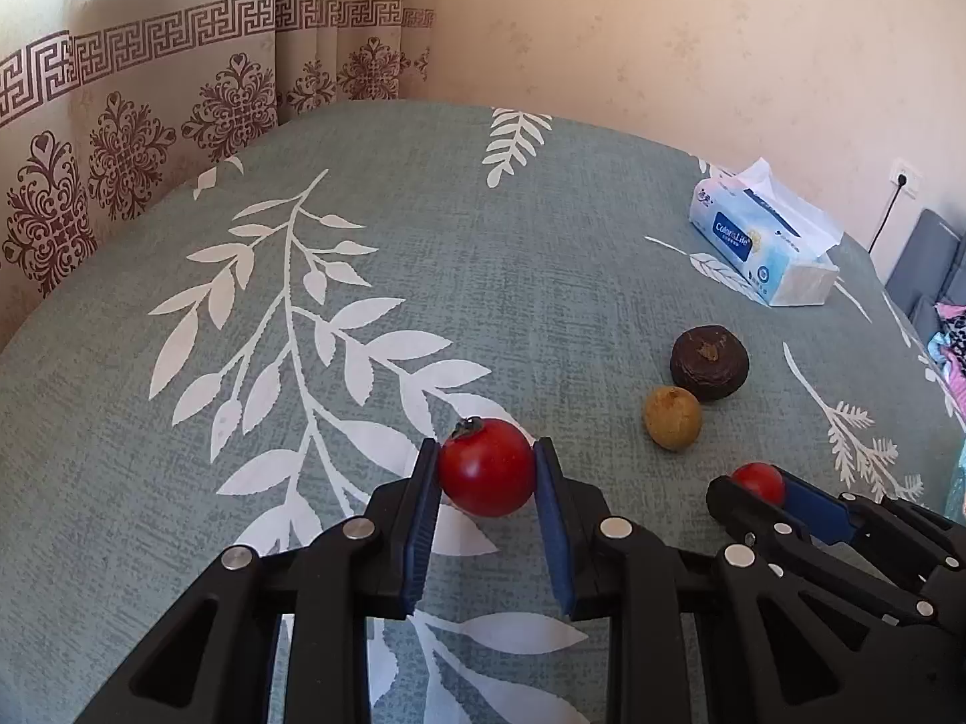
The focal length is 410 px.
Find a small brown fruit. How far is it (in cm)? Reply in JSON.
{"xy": [671, 409], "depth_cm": 15.8}
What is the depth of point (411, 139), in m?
0.36
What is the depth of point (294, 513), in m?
0.13
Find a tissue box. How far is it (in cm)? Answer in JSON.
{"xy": [778, 252], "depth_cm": 23.8}
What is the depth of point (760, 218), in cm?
26.5
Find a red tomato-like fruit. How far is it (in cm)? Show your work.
Position in the image: (485, 460)
Edge pixels: (437, 466), (534, 466)
Span in pixels = 534 − 437 = 97 px
Real span ≈ 2.7 cm
Distance = focal length × real span / span in pixels = 410 × 2.7 / 97 = 11.4 cm
